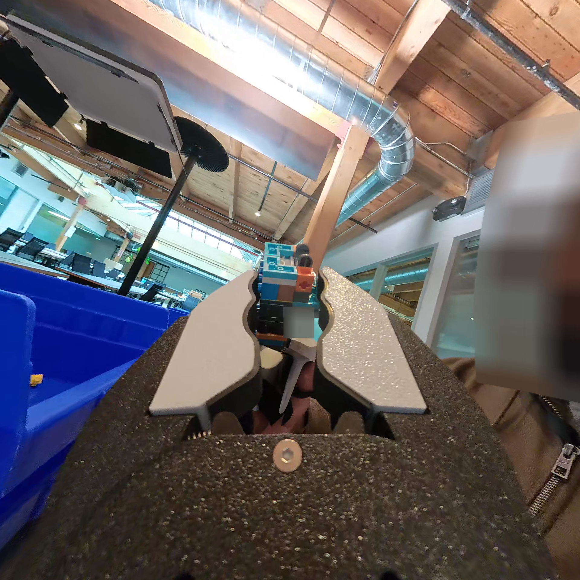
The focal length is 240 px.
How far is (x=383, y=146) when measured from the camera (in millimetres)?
1891

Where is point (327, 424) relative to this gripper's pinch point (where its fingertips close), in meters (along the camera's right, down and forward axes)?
(0.047, 0.177, 0.160)

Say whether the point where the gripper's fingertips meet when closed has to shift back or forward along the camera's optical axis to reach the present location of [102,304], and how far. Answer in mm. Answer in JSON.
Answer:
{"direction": "forward", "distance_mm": 136}

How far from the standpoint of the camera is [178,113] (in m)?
3.41

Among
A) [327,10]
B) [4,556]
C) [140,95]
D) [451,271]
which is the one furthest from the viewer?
[451,271]

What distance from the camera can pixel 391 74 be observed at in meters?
1.81

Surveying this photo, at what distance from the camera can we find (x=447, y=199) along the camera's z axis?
8.151ft

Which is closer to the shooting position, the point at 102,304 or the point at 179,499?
the point at 179,499

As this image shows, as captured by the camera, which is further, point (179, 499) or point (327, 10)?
point (327, 10)

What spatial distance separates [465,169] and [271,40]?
2.04 m

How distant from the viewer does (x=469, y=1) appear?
1279 mm

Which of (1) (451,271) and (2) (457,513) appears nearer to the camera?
(2) (457,513)

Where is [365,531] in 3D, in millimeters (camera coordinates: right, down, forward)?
(13, 40, 40)

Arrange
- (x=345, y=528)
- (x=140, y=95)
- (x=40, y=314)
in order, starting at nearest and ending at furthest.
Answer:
1. (x=345, y=528)
2. (x=40, y=314)
3. (x=140, y=95)

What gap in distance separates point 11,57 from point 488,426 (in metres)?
0.86

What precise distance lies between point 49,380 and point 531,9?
2854 mm

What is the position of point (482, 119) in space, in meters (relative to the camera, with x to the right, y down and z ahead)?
(1.743, -1.549, 2.206)

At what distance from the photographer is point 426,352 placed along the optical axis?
3.05 inches

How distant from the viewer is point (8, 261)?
70.66 inches

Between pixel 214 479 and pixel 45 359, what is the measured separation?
0.32 meters

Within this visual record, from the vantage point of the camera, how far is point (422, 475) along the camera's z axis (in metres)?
0.05

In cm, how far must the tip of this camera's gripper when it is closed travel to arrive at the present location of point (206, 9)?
221.1

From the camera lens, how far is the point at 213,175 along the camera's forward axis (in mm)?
4912

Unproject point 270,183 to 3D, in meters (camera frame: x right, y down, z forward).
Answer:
(-0.363, -1.950, 4.470)

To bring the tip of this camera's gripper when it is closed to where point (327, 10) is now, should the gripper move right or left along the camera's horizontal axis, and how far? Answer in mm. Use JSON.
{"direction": "right", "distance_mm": 273}

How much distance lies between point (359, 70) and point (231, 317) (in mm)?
2861

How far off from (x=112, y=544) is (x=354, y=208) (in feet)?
10.07
